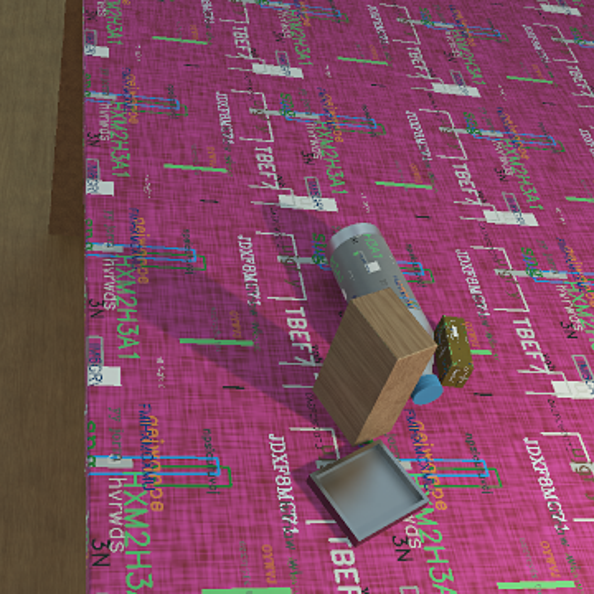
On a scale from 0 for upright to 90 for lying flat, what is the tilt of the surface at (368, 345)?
0°
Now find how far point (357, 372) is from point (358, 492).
11 cm
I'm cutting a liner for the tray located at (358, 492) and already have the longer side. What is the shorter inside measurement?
6 cm
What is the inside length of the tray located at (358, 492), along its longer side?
7 cm
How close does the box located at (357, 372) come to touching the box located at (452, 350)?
8 cm
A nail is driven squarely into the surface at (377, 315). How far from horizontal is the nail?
89°
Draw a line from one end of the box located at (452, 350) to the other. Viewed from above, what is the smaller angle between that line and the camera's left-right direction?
88°
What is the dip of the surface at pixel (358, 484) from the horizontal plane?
0°
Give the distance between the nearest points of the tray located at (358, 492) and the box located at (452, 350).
11 cm
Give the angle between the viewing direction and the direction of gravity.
45°
